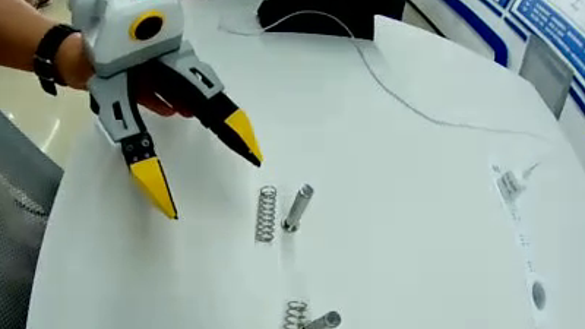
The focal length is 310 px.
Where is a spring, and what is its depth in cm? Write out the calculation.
Location: (265, 222)
Endpoints: (264, 242), (268, 186)
Apparent size = √((268 - 264)² + (242 - 186)²) = 56 px
Real size ≈ 5.4 cm
Depth = focal length · real size / apparent size = 310 · 5.4 / 56 = 29.9 cm
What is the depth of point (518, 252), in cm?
31.5
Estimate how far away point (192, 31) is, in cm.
44.2
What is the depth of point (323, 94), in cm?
39.3
